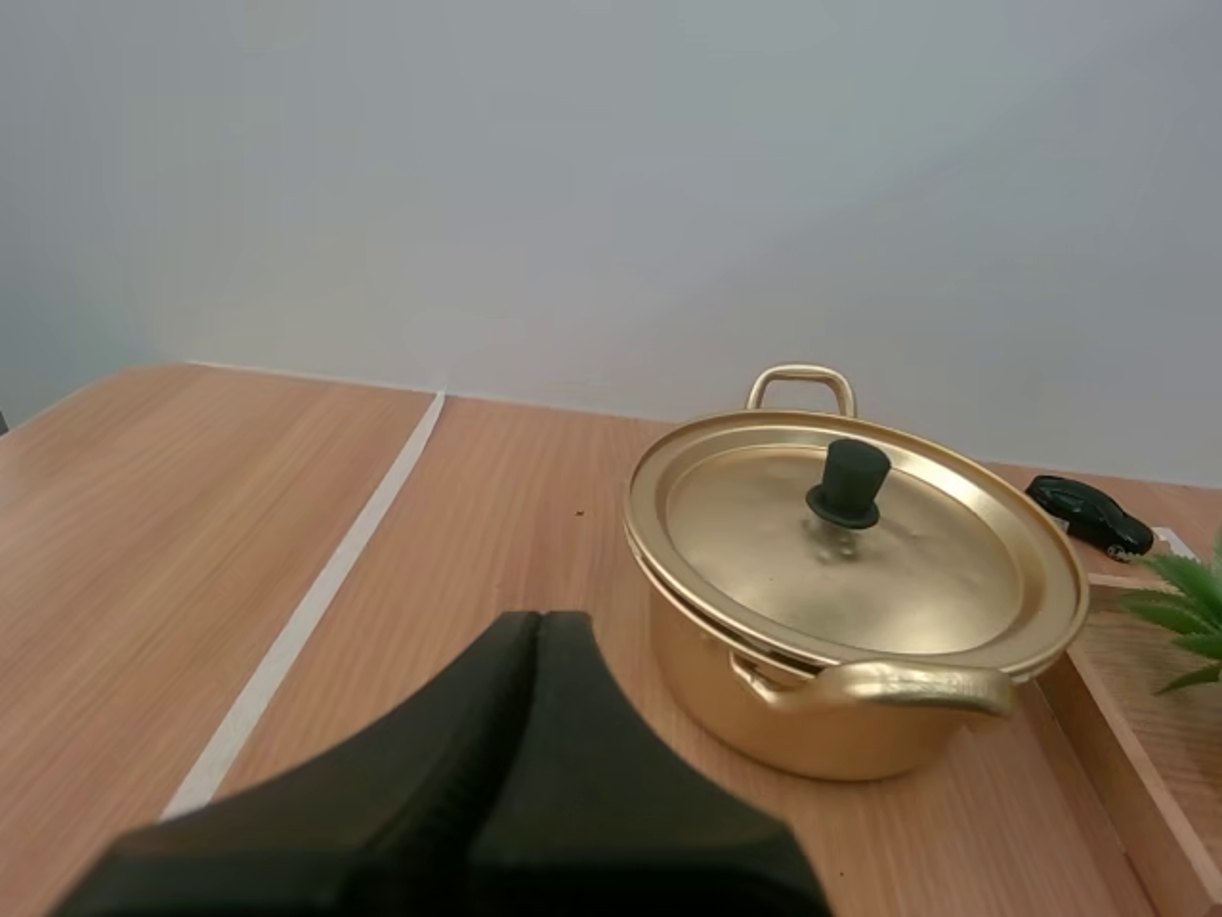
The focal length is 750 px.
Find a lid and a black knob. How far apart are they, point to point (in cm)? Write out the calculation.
Lid: pixel (829, 539), depth ≈ 26.9 cm
Black knob: pixel (854, 472), depth ≈ 27.0 cm
Difference in the image plane ≈ 2.6 cm
Depth difference = 27.0 - 26.9 = 0.1 cm
Total distance = √(difference in the image plane² + depth difference²) = √(2.6² + 0.1²) = 2.6 cm
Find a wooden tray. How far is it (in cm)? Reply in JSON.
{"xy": [1148, 749], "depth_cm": 28.7}
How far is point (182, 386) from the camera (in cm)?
48.8
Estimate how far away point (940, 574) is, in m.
0.26
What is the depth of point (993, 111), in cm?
39.4
